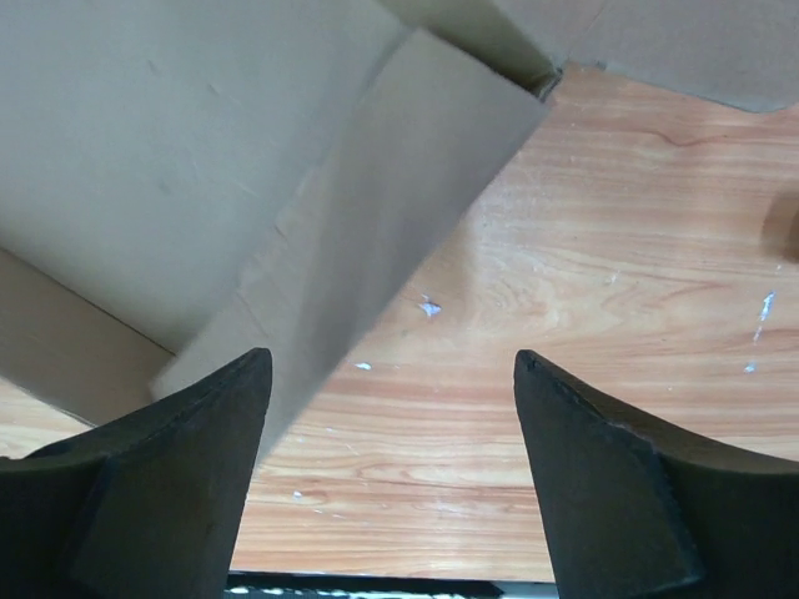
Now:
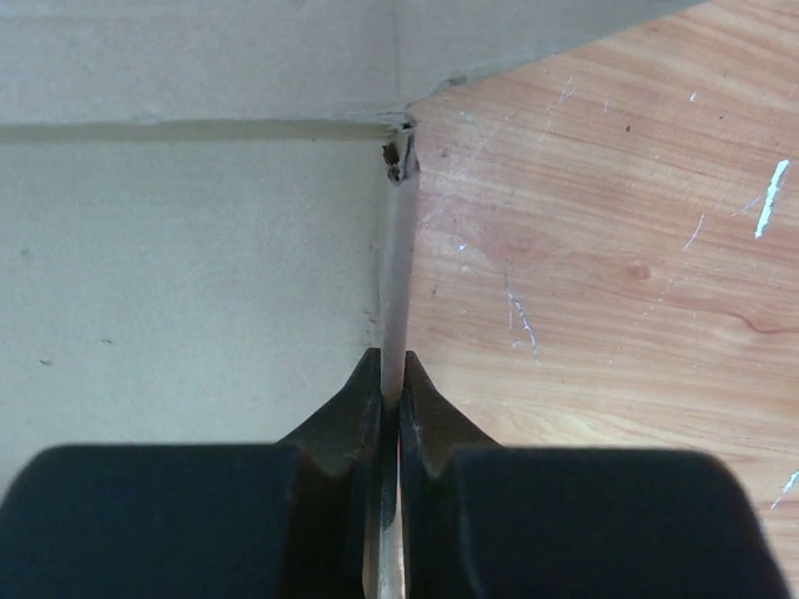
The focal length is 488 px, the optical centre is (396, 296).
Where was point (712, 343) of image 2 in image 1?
[636, 163]
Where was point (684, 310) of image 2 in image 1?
[599, 132]
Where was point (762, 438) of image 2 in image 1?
[719, 260]
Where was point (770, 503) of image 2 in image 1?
[752, 334]
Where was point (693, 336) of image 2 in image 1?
[615, 157]
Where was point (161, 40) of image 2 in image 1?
out of view
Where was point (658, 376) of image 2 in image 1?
[594, 202]
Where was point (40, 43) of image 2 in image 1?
out of view
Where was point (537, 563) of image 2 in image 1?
on the gripper
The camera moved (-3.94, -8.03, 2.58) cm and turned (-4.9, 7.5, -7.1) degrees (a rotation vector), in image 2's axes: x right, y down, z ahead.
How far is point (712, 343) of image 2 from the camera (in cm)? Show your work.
In image 1: (636, 163)
Lens distortion: small
Corrected for the turn = (636, 163) rotated by (4.9, -7.5, 7.1) degrees = (582, 152)
Parallax in y = 152 - 343 = -191 px
Pixels from centre = 152 - 296 = -144 px
Depth = (focal length * move down - pixels from centre * move ahead) / parallax = (488 * (-8.03) - (-144) * 2.58) / (-191) = (-3918.64 - (-371.52)) / (-191) = -3547.12 / (-191) = 18.6 cm
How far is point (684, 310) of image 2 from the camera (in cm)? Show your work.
In image 1: (599, 132)
Lens distortion: small
Corrected for the turn = (599, 132) rotated by (4.9, -7.5, 7.1) degrees = (553, 116)
Parallax in y = 116 - 310 = -194 px
Pixels from centre = 116 - 296 = -180 px
Depth = (focal length * move down - pixels from centre * move ahead) / parallax = (488 * (-8.03) - (-180) * 2.58) / (-194) = (-3918.64 - (-464.4)) / (-194) = -3454.24 / (-194) = 17.8 cm
